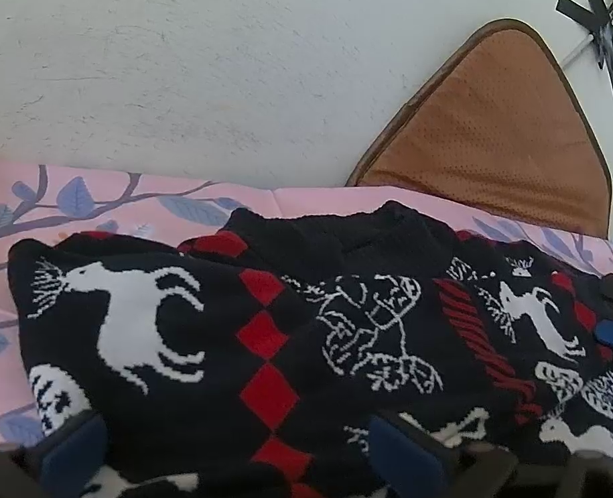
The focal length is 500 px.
Which one is deeper in the image, the point at (x=416, y=43) or the point at (x=530, y=490)? Answer in a sentence.
Ranking the point at (x=530, y=490) and the point at (x=416, y=43) by depth, the farther comes out as the point at (x=416, y=43).
Which one is deeper in the image, the point at (x=338, y=273) or the point at (x=289, y=35)? Answer in a sentence.
Ranking the point at (x=289, y=35) and the point at (x=338, y=273) by depth, the farther comes out as the point at (x=289, y=35).
Which one is deeper in the image, the point at (x=351, y=355) or the point at (x=381, y=253)? Answer in a sentence.
Ranking the point at (x=381, y=253) and the point at (x=351, y=355) by depth, the farther comes out as the point at (x=381, y=253).
Estimate the camera's range to the point at (x=246, y=27). Answer in a sentence.
The point at (x=246, y=27) lies at roughly 34 centimeters from the camera.
